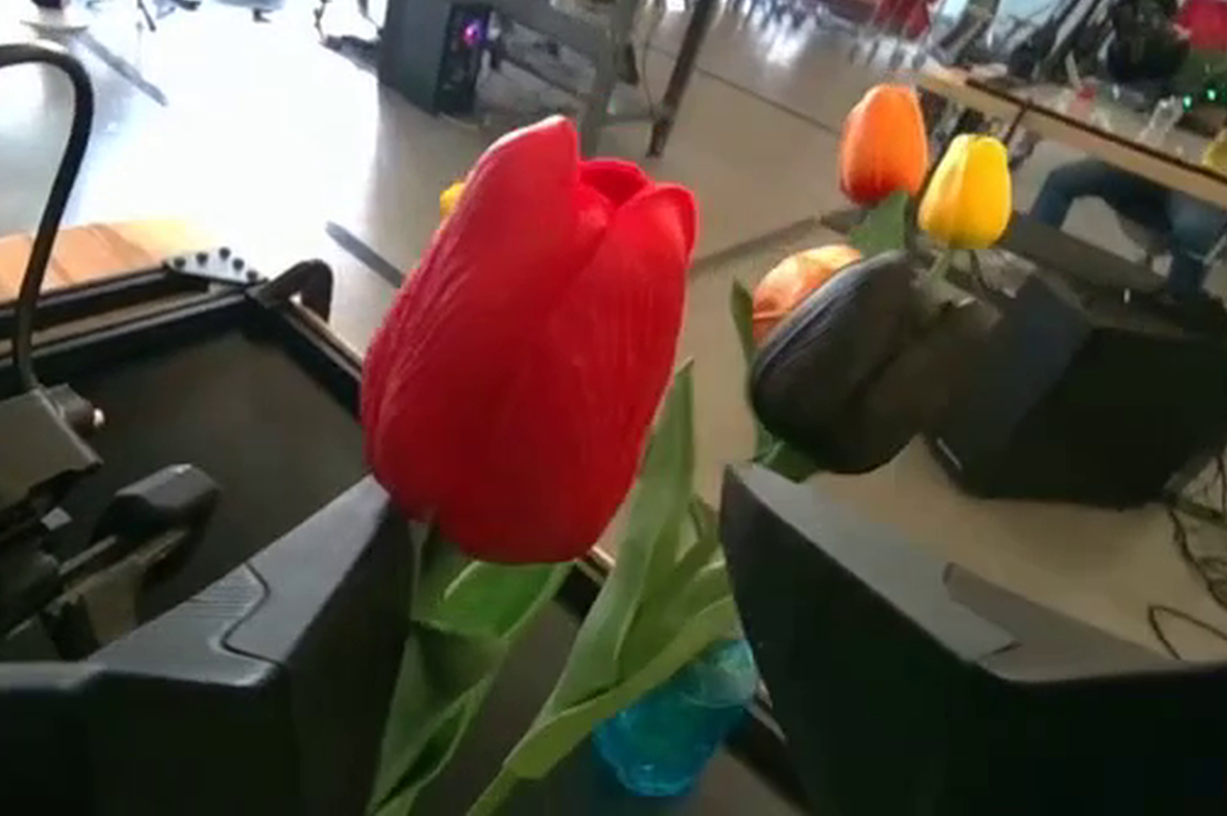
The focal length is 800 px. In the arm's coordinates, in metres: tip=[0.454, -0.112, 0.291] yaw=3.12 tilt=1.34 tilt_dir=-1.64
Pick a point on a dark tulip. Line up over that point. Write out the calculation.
Dark tulip: pixel (849, 365)
Going straight down, the gripper lands at: (589, 504)
Gap right in the image ~ 0.052 m
Gap up in the image ~ 0.042 m
Image right, in the arm's axes = (cos(yaw), sin(yaw)) = (cos(3.12), sin(3.12)) = (-1.000, 0.022)
Image up, in the arm's axes = (-sin(yaw), cos(yaw)) = (-0.022, -1.000)
Move = gap right * image right + gap up * image up = 0.052 * (-1.000, 0.022) + 0.042 * (-0.022, -1.000) = (-0.053, -0.041) m
Goal = tip + move = (0.454, -0.112) + (-0.053, -0.041) = (0.401, -0.153) m
Length of the move = sqrt((-0.053)**2 + (-0.041)**2) = 0.067 m
Lined up to begin with (within 0.02 m)? 0.067 >= 0.02, so no
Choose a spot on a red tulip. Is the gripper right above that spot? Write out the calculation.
Red tulip: pixel (531, 338)
Going straight down, the gripper lands at: (589, 504)
Gap right in the image ~ -0.014 m
Gap up in the image ~ -0.003 m
Image right, in the arm's axes = (cos(yaw), sin(yaw)) = (cos(3.12), sin(3.12)) = (-1.000, 0.022)
Image up, in the arm's axes = (-sin(yaw), cos(yaw)) = (-0.022, -1.000)
Move = gap right * image right + gap up * image up = -0.014 * (-1.000, 0.022) + (-0.003) * (-0.022, -1.000) = (0.014, 0.003) m
Goal = tip + move = (0.454, -0.112) + (0.014, 0.003) = (0.468, -0.109) m
Length of the move = sqrt(0.014**2 + 0.003**2) = 0.014 m
Lined up (within 0.02 m)? 0.014 < 0.02, so yes
